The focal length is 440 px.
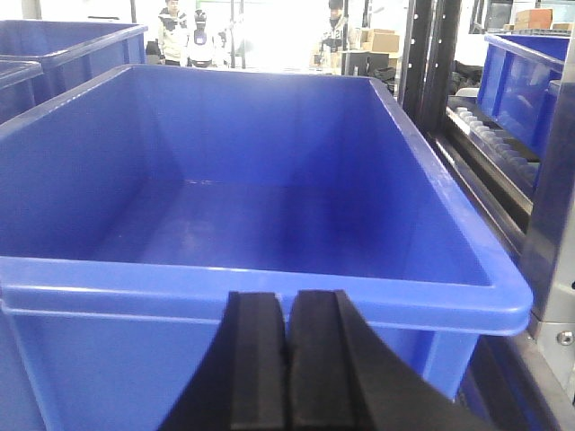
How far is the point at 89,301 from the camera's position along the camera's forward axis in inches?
7.87

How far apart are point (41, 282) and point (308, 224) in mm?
395

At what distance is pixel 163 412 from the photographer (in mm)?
252

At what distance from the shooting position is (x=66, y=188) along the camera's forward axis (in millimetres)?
440

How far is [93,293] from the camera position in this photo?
0.20 m

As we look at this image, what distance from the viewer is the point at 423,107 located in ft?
3.10

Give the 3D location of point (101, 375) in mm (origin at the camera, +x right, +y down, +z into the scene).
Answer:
(-97, 92, 235)

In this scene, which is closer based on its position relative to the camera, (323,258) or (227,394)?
(227,394)

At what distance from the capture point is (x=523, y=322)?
205 millimetres

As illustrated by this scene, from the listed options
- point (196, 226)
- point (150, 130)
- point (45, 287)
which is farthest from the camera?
point (150, 130)

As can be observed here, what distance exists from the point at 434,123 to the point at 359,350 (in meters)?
0.94

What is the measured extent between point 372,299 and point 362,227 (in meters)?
0.36

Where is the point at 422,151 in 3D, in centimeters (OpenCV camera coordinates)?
(11.2, -4.1, 36.7)

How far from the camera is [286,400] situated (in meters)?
0.07

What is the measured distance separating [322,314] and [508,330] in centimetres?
14.5

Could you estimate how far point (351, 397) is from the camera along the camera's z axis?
7.4 cm

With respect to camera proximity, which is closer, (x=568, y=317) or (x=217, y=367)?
(x=217, y=367)

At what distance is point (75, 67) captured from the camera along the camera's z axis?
0.71m

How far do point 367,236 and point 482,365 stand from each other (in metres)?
0.18

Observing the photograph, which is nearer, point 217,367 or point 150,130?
point 217,367

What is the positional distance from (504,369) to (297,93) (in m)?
0.41

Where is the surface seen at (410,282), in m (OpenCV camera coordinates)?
(0.059, 0.039, 0.211)

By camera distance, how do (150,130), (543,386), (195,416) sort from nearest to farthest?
(195,416) → (543,386) → (150,130)
